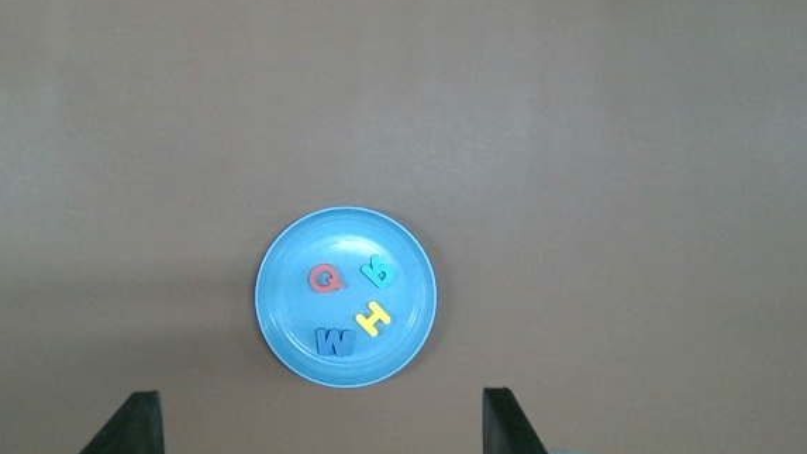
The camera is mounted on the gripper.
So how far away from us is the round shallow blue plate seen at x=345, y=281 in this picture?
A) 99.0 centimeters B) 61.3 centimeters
B
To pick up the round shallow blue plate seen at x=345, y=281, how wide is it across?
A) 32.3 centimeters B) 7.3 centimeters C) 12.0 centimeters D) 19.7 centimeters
D
